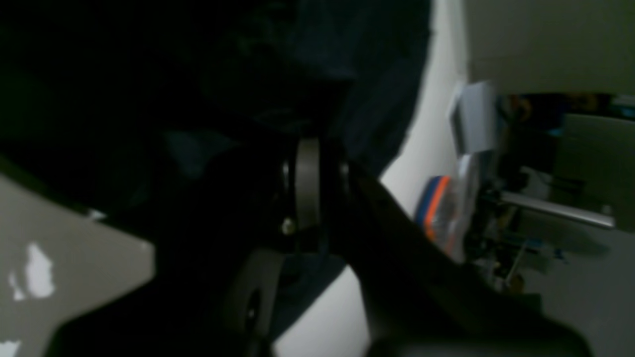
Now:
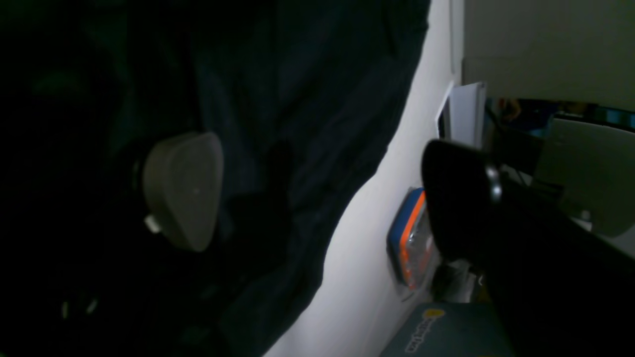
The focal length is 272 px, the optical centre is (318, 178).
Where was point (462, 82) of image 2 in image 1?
[471, 82]
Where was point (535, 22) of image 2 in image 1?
[531, 24]
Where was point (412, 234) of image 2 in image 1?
[436, 216]
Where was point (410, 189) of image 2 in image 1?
[430, 178]
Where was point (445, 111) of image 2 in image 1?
[459, 110]
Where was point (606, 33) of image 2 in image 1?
[597, 28]
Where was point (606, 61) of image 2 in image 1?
[600, 53]
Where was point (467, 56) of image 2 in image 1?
[472, 58]
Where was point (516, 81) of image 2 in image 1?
[520, 77]
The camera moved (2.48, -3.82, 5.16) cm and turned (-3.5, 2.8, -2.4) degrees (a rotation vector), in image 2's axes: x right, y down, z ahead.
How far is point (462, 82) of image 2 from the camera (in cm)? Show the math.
In image 1: (471, 82)
Lens distortion: small
Corrected for the turn = (471, 82) rotated by (3.5, -2.8, 2.4) degrees = (461, 72)
Disparity in y = 72 - 82 = -10 px
Pixels from centre = 72 - 178 = -106 px
Depth = (focal length × move down - pixels from centre × move ahead) / disparity = (272 × (-3.82) - (-106) × 5.16) / (-10) = (-1039.04 - (-546.96)) / (-10) = -492.08 / (-10) = 49.2 cm
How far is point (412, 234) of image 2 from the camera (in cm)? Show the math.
In image 1: (436, 216)
Lens distortion: small
Corrected for the turn = (436, 216) rotated by (3.5, -2.8, 2.4) degrees = (418, 203)
Disparity in y = 203 - 234 = -31 px
Pixels from centre = 203 - 178 = 25 px
Depth = (focal length × move down - pixels from centre × move ahead) / disparity = (272 × (-3.82) - 25 × 5.16) / (-31) = (-1039.04 - 129) / (-31) = -1168.04 / (-31) = 37.7 cm
